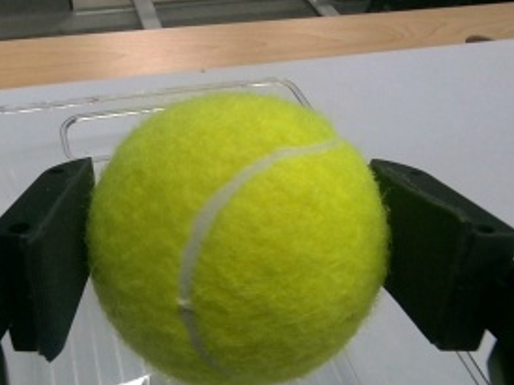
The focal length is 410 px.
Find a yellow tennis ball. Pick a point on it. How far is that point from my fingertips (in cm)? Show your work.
Where the fingertips would meet: at (221, 204), depth ≈ 10.8 cm
Yellow tennis ball: at (236, 240), depth ≈ 7.5 cm
Forward = object depth − fingertip depth = 7.5 − 10.8 = -3.3 cm
Right of the fingertips ≈ 0.1 cm
Down from the fingertips ≈ 0.8 cm
Total distance = √(forward² + right² + down²) = √((-3.3)² + 0.1² + 0.8²) = 3.4 cm
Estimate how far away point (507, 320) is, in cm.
7.4
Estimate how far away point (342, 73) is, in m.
0.360
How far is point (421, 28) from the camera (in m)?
0.467
